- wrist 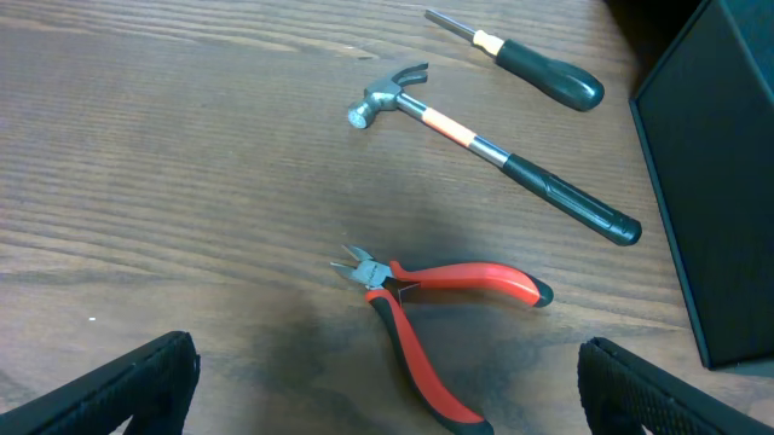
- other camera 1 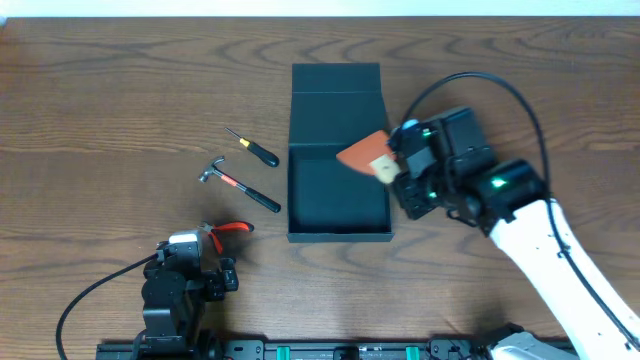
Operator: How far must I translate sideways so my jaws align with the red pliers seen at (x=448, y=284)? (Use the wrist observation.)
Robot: 0.029 m to the right
